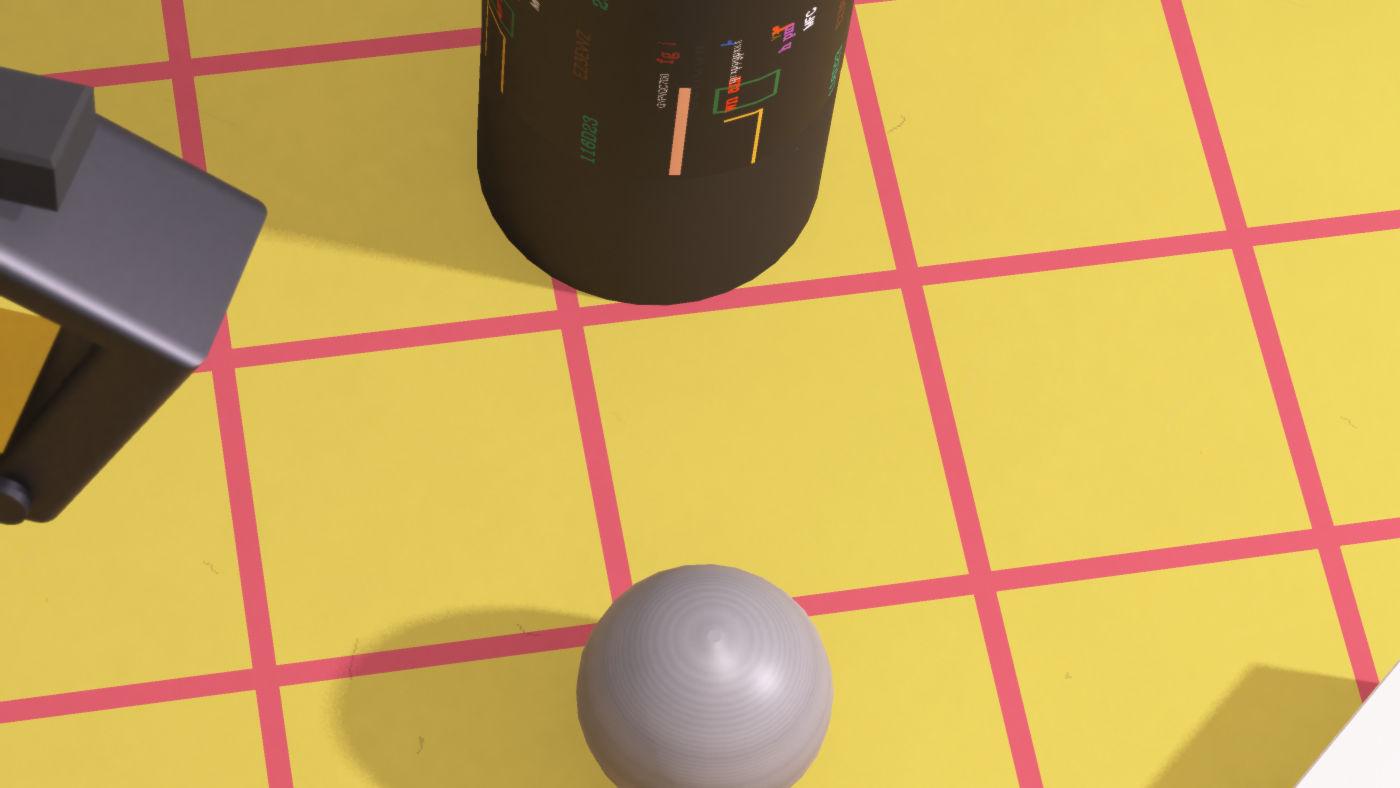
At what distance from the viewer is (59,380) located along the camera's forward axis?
0.32m

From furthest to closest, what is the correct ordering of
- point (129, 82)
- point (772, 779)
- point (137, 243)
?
1. point (129, 82)
2. point (772, 779)
3. point (137, 243)

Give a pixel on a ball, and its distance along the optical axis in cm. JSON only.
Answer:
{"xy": [704, 683], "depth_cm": 57.5}

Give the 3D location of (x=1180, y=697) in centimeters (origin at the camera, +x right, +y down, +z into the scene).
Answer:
(7.8, 4.9, 62.2)

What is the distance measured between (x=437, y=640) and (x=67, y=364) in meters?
0.30

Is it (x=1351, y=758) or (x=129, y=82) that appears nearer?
(x=1351, y=758)

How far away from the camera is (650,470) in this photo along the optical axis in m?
0.64

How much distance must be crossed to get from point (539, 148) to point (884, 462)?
7.8 centimetres

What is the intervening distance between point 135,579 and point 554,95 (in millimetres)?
104

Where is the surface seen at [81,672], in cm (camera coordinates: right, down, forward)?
(-9.8, 4.4, 61.1)

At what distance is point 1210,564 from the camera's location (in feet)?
2.08

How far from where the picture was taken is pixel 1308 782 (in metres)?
0.59

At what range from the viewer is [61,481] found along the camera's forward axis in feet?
1.07

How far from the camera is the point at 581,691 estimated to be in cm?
58.9

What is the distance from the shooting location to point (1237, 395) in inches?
25.63

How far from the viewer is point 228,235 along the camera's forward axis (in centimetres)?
31.8

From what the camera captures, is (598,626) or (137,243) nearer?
(137,243)
